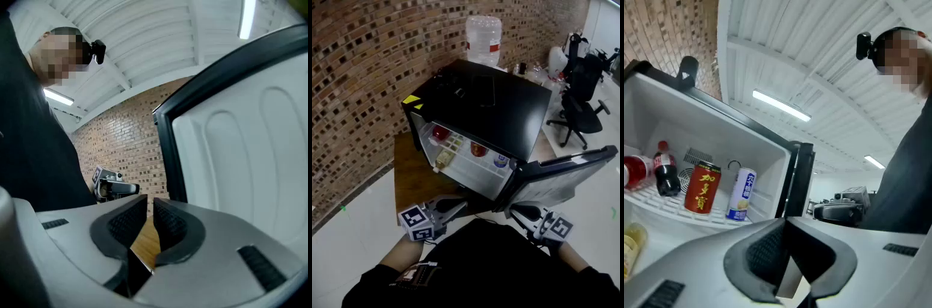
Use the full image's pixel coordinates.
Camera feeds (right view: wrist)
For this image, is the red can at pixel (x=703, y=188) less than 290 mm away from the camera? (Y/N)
Y
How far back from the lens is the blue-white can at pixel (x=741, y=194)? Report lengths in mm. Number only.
286
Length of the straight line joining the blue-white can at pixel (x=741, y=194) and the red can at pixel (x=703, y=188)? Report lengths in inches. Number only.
4.1
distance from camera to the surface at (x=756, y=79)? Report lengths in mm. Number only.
2039
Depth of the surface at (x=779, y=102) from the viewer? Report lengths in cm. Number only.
188.3
